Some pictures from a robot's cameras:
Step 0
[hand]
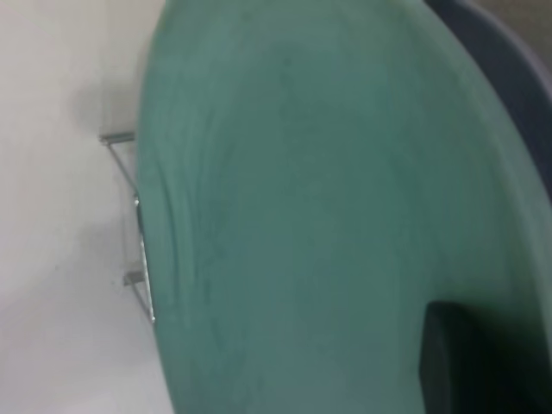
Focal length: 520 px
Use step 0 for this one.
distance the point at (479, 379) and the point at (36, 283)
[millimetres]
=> 276 mm
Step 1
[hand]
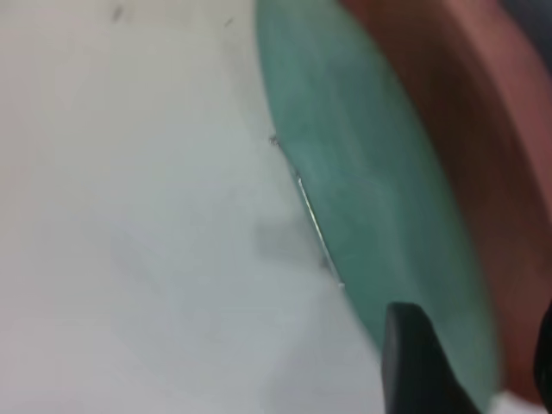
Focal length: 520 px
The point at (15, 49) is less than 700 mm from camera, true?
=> Yes
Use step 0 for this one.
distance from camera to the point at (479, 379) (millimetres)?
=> 92 mm
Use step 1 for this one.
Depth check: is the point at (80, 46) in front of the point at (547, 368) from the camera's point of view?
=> No
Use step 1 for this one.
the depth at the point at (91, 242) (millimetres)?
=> 339 mm
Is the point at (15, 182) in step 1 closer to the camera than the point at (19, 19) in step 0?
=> No
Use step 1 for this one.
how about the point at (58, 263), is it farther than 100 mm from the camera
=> Yes
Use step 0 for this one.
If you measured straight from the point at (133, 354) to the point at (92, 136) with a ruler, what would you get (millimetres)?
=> 140 mm
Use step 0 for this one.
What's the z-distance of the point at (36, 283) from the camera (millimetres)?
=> 307 mm
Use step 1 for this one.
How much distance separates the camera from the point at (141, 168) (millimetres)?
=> 332 mm
